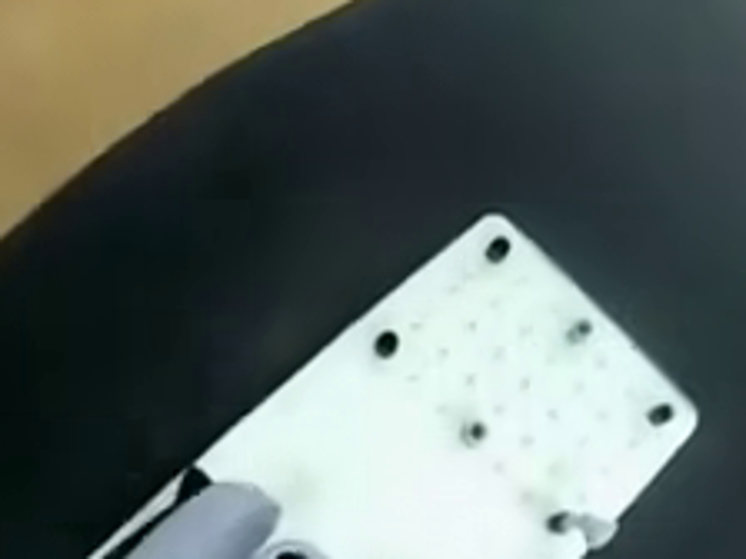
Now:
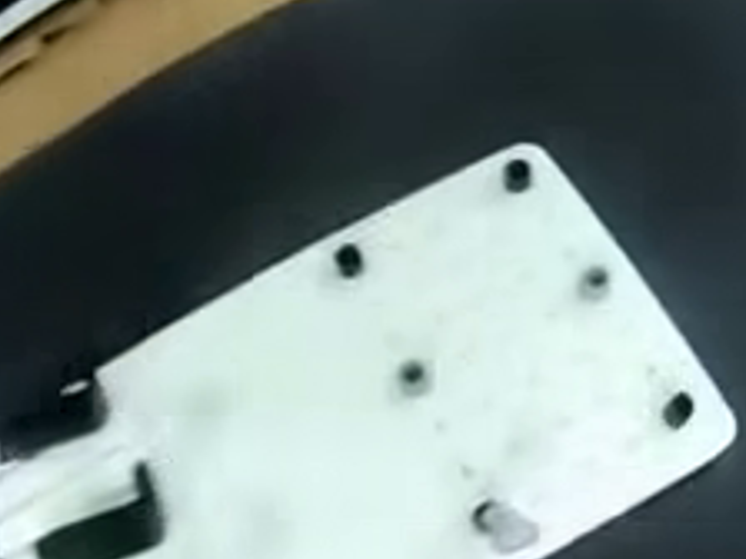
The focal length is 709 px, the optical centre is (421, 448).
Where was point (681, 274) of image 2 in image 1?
[629, 308]
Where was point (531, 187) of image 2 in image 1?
[509, 255]
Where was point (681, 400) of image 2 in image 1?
[662, 408]
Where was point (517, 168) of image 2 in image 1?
[497, 241]
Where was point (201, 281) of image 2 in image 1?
[242, 377]
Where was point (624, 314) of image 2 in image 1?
[600, 348]
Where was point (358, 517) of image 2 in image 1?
[460, 549]
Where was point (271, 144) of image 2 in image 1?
[260, 234]
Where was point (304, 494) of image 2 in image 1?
[413, 543]
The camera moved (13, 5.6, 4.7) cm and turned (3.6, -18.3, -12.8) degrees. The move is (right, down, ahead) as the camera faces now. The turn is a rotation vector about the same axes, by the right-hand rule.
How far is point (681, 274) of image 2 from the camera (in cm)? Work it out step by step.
In image 1: (629, 308)
Lens distortion: too large to triangulate
Depth ≈ 27.3 cm
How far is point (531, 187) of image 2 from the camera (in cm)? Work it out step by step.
In image 1: (509, 255)
Lens distortion: too large to triangulate
Depth ≈ 28.7 cm
